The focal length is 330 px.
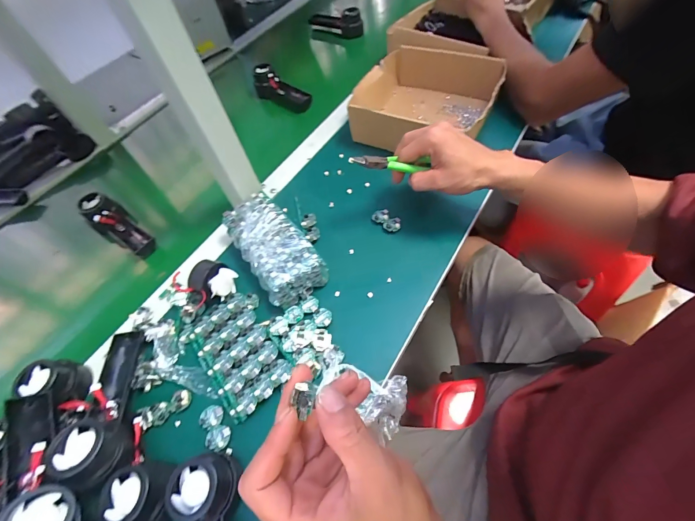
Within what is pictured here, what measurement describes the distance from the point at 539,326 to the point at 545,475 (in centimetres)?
24.8

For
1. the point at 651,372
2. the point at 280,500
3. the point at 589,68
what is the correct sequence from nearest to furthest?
the point at 280,500 < the point at 651,372 < the point at 589,68

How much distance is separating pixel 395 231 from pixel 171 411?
0.358m

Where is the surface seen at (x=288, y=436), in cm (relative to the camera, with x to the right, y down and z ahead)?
(-3.7, 10.9, 20.2)

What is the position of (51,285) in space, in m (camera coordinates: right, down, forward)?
(-1.715, 0.147, 1.895)

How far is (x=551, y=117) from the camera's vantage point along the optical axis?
514mm

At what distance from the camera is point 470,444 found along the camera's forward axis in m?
0.463

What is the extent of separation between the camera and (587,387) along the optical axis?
0.985ft

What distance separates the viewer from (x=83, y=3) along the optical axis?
507 mm

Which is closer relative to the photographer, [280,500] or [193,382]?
[280,500]

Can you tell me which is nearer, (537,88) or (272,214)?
(272,214)

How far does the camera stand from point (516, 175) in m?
0.378

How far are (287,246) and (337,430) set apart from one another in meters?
0.272

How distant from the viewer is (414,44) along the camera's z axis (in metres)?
0.614

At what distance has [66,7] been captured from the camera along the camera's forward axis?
53.1cm

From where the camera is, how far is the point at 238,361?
37.8cm

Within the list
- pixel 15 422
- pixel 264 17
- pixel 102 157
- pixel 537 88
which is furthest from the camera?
pixel 264 17

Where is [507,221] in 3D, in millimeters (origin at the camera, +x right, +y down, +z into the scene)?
(462, -112, 944)

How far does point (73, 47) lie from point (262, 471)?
2.661 feet

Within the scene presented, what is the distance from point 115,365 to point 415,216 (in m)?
0.432

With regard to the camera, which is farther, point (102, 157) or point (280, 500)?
point (102, 157)

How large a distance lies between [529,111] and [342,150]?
310 mm

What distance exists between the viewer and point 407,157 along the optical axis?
41.2 cm
